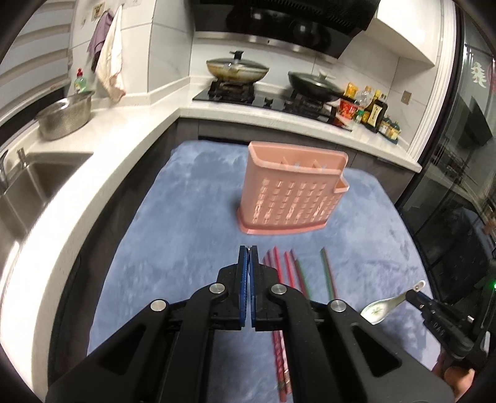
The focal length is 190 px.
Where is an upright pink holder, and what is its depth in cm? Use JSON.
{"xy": [294, 192], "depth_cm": 28.6}
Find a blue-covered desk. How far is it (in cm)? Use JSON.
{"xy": [192, 223], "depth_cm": 33.7}
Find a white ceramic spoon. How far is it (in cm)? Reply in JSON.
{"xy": [384, 308], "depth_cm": 23.5}
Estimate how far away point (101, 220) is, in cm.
30.0
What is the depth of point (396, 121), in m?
0.892
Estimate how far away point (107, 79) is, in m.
0.456
